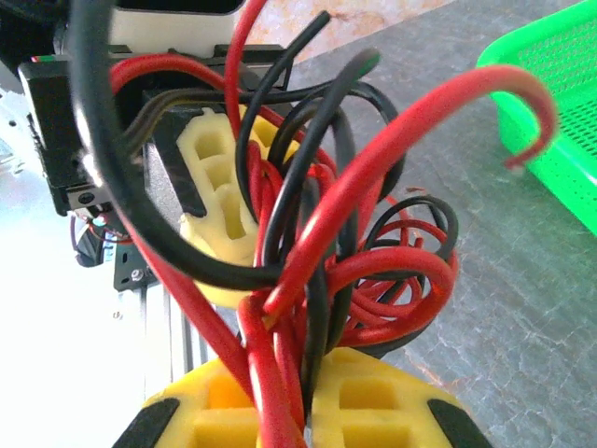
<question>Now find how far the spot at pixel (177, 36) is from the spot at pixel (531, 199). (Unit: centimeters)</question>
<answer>36.8 centimeters</answer>
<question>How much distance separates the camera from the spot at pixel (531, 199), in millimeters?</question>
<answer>367 millimeters</answer>
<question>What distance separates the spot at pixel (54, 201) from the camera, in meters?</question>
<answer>0.138 meters</answer>
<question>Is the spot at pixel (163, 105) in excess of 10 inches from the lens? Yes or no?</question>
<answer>No</answer>
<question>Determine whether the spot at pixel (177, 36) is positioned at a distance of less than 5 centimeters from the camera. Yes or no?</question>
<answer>No</answer>
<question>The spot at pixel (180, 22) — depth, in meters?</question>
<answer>0.122 meters</answer>
